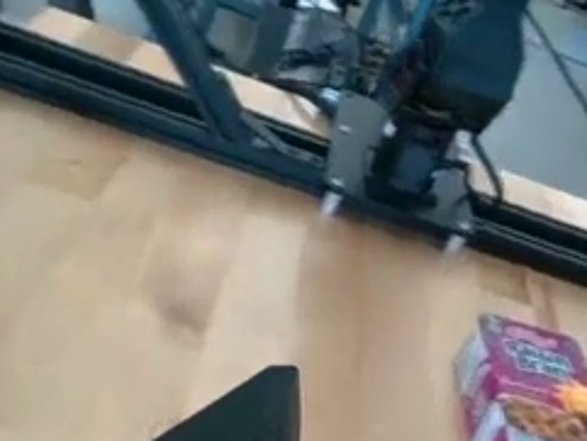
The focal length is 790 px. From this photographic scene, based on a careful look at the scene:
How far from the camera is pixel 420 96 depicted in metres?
0.589

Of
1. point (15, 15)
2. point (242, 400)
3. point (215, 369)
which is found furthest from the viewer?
point (15, 15)

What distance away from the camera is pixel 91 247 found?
0.503m

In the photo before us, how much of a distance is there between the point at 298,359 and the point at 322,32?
290.8cm

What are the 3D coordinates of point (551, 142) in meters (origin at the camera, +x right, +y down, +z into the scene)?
(1.200, -0.362, 3.570)

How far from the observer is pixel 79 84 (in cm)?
64.6

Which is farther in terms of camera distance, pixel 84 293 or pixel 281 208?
pixel 281 208

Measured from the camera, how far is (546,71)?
177.81 inches

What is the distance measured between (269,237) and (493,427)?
0.722 ft

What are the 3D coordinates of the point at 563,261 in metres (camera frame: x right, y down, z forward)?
(0.234, 0.035, 0.659)

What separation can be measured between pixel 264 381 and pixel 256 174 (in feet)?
1.797

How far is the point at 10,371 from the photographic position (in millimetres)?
401

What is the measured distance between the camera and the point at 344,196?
62.6 cm

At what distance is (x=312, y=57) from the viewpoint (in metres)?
2.850

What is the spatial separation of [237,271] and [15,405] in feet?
0.588

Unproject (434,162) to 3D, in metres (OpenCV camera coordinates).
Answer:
(0.114, -0.046, 0.628)

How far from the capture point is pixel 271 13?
323.7 centimetres

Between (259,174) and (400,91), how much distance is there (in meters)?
0.130

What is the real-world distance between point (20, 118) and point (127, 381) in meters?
0.269

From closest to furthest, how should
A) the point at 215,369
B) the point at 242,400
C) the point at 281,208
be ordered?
the point at 242,400 → the point at 215,369 → the point at 281,208

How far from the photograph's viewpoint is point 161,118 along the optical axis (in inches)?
25.21

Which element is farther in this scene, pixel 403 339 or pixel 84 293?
pixel 403 339

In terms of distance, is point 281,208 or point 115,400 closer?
point 115,400
